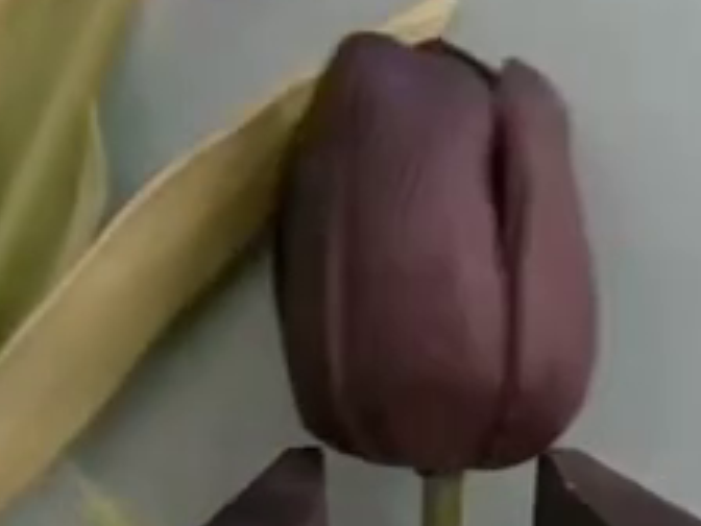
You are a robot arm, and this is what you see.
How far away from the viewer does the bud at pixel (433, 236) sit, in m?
0.096 metres
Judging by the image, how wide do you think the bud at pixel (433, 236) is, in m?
0.032 metres
